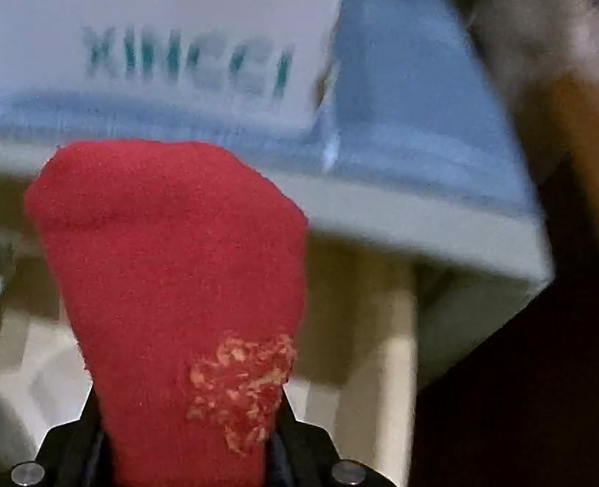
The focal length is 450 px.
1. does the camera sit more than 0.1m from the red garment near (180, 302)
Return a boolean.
false
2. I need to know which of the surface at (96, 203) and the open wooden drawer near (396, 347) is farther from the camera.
the open wooden drawer near (396, 347)
